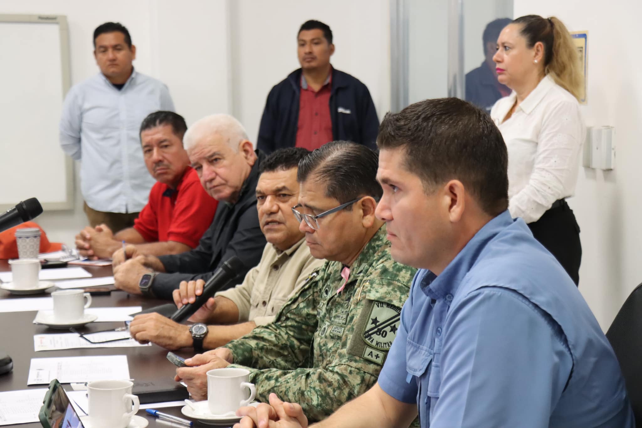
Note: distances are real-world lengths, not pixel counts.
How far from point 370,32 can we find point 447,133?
15.3 ft

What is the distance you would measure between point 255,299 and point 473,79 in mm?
2636

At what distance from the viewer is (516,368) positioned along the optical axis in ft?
2.92

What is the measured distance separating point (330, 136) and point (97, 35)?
1739 millimetres

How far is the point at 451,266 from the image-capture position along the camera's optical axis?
3.53 feet

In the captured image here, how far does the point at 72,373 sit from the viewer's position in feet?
5.28

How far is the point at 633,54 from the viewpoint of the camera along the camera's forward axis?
2.22 metres

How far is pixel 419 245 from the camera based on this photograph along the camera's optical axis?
3.55ft

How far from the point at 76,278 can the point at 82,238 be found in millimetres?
483

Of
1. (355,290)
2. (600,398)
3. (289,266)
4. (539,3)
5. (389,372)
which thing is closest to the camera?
(600,398)

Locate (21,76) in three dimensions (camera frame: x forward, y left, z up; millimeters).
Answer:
(5172, 2224, 1017)

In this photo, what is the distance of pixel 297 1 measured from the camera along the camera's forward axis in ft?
18.2

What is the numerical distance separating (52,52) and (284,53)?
1753mm

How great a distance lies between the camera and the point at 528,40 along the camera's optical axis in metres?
2.69

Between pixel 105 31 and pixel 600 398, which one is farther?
pixel 105 31

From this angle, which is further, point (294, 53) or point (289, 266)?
point (294, 53)

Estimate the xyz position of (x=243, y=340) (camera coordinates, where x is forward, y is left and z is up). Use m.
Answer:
(1.81, 0.20, -0.33)

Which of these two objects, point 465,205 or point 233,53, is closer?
point 465,205

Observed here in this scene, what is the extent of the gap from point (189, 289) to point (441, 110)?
49.5 inches

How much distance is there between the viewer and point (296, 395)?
1471 mm

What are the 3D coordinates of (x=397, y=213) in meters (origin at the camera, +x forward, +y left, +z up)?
(1.09, -0.12, 0.00)

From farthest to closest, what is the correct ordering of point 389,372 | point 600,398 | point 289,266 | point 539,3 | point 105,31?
point 105,31, point 539,3, point 289,266, point 389,372, point 600,398

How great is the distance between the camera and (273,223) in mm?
2121
